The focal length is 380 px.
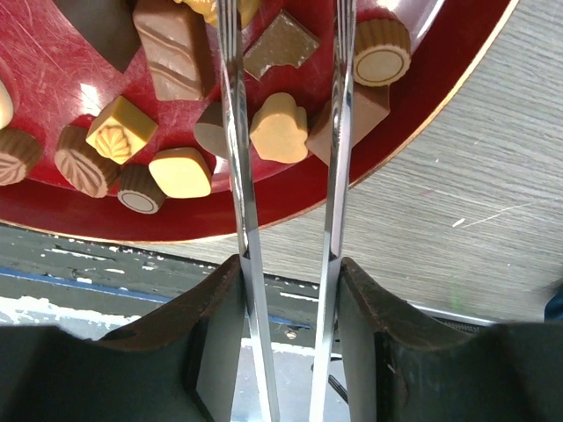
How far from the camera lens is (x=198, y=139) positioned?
16.3cm

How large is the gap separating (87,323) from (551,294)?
15.44 inches

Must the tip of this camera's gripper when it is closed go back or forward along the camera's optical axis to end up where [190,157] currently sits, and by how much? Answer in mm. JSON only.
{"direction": "forward", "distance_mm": 30}

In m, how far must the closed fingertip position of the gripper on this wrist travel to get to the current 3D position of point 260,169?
0.06

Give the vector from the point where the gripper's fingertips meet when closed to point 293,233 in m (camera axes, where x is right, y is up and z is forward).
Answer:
(0.004, 0.006, 0.089)

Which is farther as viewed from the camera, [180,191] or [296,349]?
[296,349]

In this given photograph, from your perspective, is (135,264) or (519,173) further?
(135,264)

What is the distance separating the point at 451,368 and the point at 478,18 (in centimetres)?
11.4

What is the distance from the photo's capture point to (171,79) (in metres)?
0.14

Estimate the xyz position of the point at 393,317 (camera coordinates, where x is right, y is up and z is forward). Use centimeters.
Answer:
(2.5, -2.3, 8.2)

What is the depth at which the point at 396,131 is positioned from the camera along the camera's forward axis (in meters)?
0.15

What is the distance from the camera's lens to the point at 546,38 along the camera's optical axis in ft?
0.45

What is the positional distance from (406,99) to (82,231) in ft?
0.57

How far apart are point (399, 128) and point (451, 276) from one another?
6.36 inches

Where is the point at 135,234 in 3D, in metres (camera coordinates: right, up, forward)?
(-0.078, -0.013, 0.207)

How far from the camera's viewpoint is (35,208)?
0.21 metres

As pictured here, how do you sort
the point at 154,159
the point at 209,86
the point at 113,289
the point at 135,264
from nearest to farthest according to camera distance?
the point at 209,86 → the point at 154,159 → the point at 135,264 → the point at 113,289

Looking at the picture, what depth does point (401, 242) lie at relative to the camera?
238 mm

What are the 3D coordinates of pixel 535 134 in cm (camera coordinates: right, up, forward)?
(11.7, 3.6, 17.0)

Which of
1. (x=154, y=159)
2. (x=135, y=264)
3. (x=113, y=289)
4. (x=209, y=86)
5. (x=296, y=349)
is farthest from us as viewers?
(x=296, y=349)

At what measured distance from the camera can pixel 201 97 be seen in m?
0.15

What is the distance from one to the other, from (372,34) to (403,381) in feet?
0.38

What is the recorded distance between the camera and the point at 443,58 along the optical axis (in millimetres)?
129

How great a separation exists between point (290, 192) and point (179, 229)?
6.5cm

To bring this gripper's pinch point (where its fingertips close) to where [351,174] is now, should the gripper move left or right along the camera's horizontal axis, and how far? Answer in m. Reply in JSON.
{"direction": "right", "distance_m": 0.027}

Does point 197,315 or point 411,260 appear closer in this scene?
point 197,315

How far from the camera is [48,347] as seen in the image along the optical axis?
1.35 inches
